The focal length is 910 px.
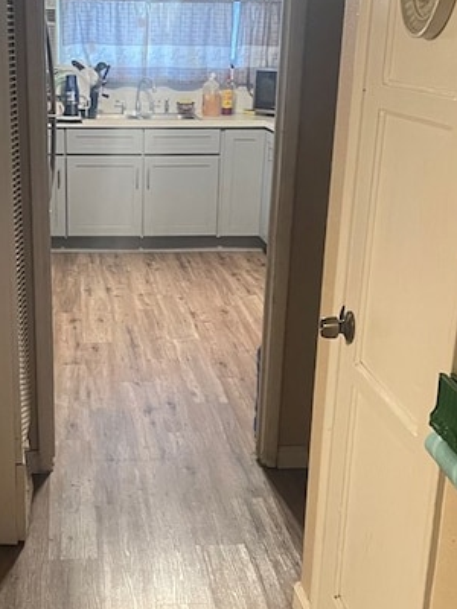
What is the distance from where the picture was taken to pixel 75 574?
8.34 ft

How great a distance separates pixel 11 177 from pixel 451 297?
1372 millimetres

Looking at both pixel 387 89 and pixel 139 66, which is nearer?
pixel 387 89

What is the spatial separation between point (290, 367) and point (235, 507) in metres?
0.55

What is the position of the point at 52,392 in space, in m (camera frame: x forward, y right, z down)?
(3.15, -0.62, 0.31)

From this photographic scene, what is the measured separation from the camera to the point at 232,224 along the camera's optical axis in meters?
6.52

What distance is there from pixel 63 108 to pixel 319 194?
380 cm

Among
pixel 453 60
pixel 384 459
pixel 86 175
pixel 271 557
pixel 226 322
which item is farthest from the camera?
pixel 86 175

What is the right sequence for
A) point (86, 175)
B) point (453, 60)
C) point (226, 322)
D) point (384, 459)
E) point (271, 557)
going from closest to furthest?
point (453, 60)
point (384, 459)
point (271, 557)
point (226, 322)
point (86, 175)

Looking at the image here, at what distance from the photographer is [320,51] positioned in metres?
3.02

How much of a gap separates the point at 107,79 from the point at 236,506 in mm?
4692

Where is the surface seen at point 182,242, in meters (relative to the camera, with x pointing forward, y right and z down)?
(6.57, -0.34, -0.43)

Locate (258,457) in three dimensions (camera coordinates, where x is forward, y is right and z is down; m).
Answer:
(3.33, 0.11, 0.56)

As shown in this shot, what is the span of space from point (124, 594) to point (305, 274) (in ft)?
4.18

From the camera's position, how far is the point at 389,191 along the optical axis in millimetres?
1782

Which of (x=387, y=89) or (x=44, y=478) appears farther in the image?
(x=44, y=478)

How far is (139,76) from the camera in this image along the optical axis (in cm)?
698

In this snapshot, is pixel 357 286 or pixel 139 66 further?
pixel 139 66

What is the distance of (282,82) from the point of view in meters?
3.05

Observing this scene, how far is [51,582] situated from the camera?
250 cm

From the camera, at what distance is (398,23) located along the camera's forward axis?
1.75 m

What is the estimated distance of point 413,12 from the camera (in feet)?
5.38

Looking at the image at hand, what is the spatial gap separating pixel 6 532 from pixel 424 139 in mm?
1718
